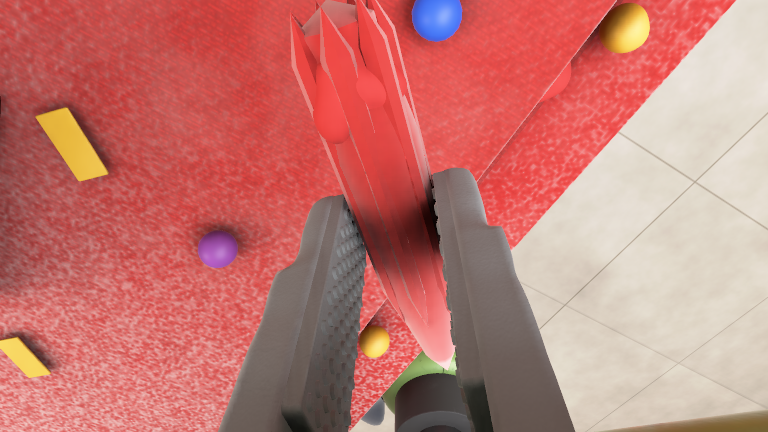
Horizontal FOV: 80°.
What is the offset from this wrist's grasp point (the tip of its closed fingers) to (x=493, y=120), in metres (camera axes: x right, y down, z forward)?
(0.061, -0.049, 0.127)

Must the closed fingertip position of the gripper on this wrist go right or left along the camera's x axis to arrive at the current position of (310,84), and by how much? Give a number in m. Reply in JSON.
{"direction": "left", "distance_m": 0.021}

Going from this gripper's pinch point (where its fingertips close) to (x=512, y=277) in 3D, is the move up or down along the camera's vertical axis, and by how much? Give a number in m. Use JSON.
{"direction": "down", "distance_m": 0.019}

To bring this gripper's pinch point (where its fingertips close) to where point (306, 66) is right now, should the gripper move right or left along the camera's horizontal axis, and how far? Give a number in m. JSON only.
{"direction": "left", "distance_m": 0.021}

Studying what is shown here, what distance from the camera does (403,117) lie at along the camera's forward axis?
107 millimetres

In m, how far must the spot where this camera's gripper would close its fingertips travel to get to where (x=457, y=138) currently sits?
0.14

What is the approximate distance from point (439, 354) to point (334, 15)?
0.11 metres

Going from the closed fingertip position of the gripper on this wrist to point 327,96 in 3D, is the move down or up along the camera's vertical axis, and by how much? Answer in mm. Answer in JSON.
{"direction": "up", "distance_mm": 18}

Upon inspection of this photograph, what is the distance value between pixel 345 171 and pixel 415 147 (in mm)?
18

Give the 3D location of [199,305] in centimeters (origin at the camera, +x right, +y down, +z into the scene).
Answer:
(-14.3, 7.0, 35.7)

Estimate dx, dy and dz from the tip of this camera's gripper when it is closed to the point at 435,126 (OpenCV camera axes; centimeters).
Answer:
(2.7, -4.6, 13.0)

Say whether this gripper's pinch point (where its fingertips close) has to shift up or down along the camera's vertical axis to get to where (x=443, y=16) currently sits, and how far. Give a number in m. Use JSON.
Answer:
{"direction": "up", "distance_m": 0.090}

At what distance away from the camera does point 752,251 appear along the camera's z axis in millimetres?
1186

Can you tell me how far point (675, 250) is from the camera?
119.1 centimetres

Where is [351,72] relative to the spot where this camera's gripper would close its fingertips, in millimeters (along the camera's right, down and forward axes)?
(-11, -23, -49)

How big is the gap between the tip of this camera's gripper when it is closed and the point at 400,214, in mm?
30

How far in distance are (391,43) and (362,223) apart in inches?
1.79

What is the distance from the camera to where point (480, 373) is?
0.221 ft

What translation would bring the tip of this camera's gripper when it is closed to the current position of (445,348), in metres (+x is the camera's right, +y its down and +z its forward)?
(0.016, 0.052, 0.006)

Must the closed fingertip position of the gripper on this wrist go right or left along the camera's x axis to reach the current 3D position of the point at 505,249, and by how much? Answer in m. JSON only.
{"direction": "right", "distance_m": 0.019}
